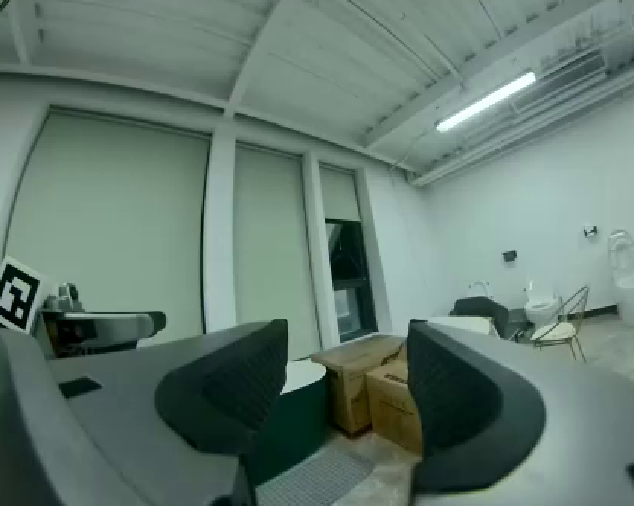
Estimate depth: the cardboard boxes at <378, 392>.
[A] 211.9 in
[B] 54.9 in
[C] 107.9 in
B
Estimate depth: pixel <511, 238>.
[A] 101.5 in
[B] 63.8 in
A
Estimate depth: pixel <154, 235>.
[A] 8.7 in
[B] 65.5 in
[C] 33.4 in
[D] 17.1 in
B
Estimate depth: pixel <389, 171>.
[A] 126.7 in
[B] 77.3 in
A
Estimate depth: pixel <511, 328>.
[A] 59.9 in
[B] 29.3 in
A
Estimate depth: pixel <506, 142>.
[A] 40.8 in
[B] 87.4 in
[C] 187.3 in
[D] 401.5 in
B
